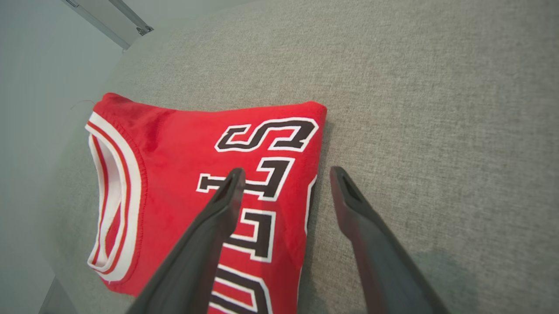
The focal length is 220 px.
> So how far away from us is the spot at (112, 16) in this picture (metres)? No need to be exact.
Estimated at 0.65 m.
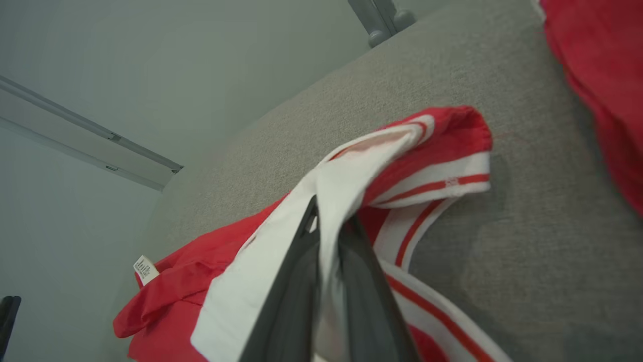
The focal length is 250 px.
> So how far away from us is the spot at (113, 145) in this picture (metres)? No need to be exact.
Estimated at 0.75 m.
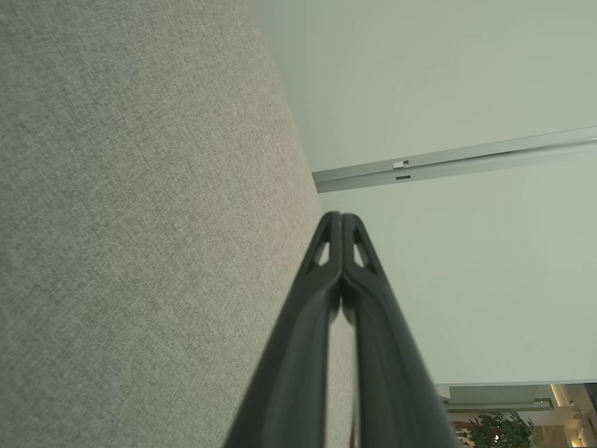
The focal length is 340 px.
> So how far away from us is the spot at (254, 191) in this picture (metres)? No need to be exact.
Estimated at 0.29 m.
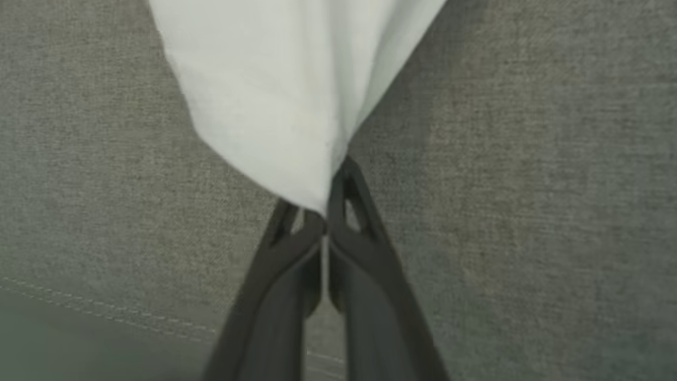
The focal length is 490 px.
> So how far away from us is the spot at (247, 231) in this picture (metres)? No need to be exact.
Estimated at 0.14 m.
